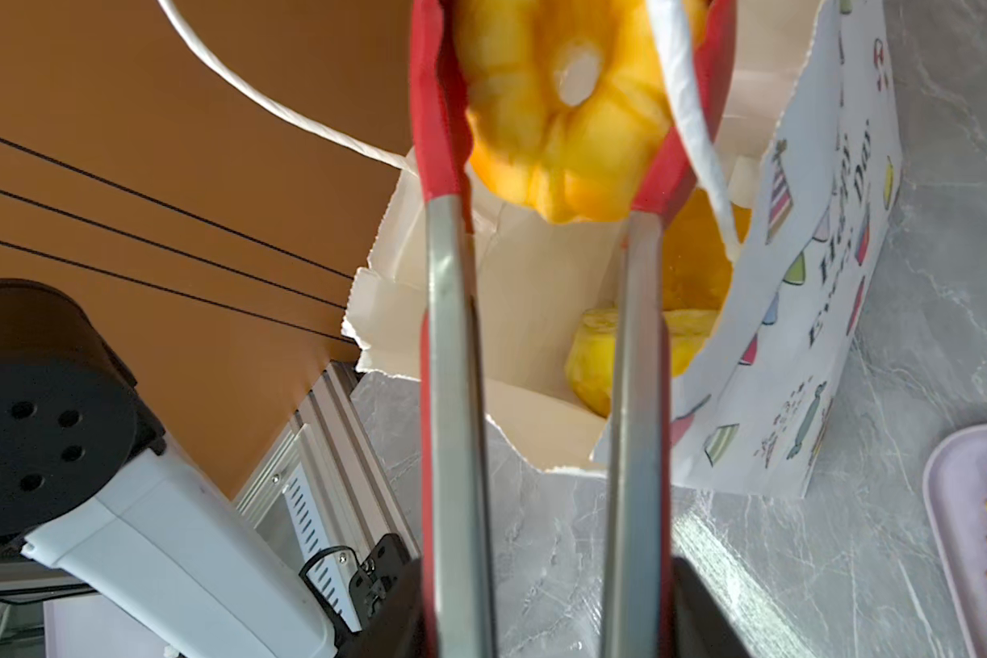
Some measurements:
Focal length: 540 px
Figure out whether the white paper bag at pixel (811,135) lies left or right of the hand.
right
Figure out the three-component gripper-frame offset to the yellow ridged pastry at pixel (547,7). I need it in cm. Round it. Count right and up and forward as positive.
0, 8, 6
how much up/down does the arm need to go, in the gripper frame, to face the white paper bag straight on
I need it in cm. Round it. Positive means up.
5
Estimate the distance from the camera to the white paper bag. I need it in cm. Round it.
15
